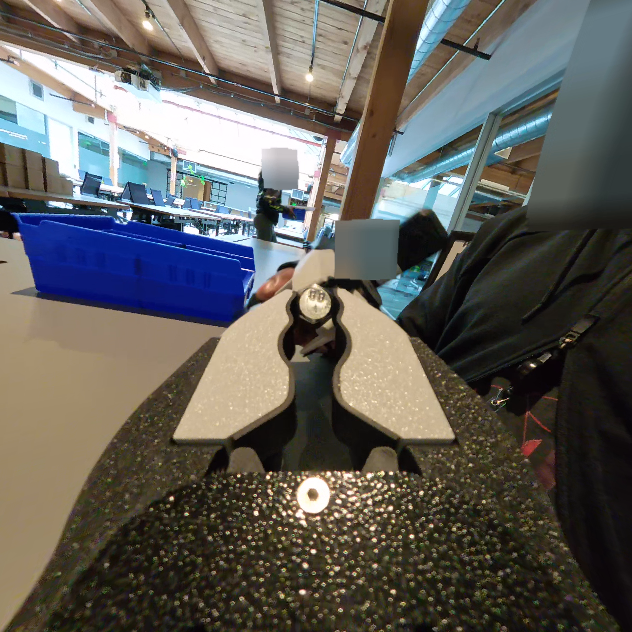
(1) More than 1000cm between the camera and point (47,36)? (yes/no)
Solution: No
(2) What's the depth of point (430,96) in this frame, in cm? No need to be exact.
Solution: 384
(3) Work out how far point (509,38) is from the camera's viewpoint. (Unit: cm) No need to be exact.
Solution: 251
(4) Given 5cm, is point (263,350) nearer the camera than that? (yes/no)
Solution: No
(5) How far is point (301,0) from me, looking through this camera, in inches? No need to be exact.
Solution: 123
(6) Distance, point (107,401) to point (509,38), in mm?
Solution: 4062
